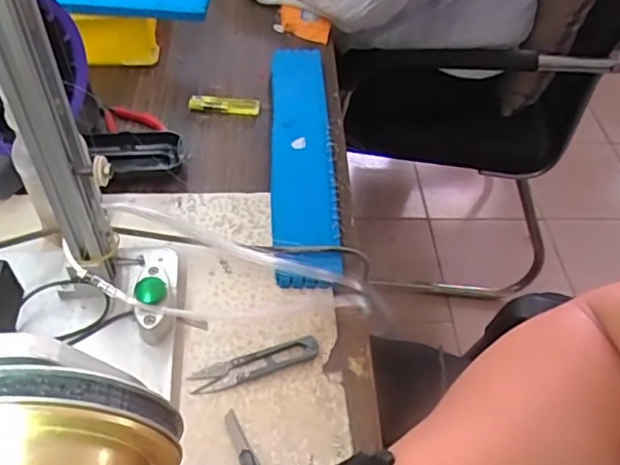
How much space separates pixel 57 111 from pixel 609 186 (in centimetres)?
154.5

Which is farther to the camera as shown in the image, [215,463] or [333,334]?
[333,334]

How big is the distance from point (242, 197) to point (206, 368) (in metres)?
0.182

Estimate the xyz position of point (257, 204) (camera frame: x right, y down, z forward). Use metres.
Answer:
(-0.051, -0.027, 0.571)

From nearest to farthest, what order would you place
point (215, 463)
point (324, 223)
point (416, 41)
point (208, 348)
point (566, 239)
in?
point (215, 463), point (208, 348), point (324, 223), point (416, 41), point (566, 239)

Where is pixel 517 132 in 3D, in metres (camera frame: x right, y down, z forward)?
(0.368, -0.177, 1.039)

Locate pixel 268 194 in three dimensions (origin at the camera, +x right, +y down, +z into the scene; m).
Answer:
(-0.041, -0.038, 0.578)

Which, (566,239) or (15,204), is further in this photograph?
(566,239)

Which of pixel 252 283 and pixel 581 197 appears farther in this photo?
pixel 581 197

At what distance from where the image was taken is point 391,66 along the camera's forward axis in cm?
89.3

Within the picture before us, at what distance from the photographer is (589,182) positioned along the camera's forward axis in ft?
5.062

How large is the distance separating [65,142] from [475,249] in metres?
1.222

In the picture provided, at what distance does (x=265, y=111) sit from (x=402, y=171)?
941mm

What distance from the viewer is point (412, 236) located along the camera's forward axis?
141.1cm

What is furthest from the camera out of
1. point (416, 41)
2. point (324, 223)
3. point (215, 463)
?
point (416, 41)

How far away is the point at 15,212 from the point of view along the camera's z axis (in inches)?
21.83

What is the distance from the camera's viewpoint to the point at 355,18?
0.739 meters

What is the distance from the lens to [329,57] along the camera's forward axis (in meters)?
0.739

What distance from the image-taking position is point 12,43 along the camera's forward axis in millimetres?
303

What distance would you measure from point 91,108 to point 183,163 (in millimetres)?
115

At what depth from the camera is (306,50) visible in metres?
0.711

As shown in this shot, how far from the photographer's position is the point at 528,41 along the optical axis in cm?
95.3

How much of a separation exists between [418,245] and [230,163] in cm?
86.6
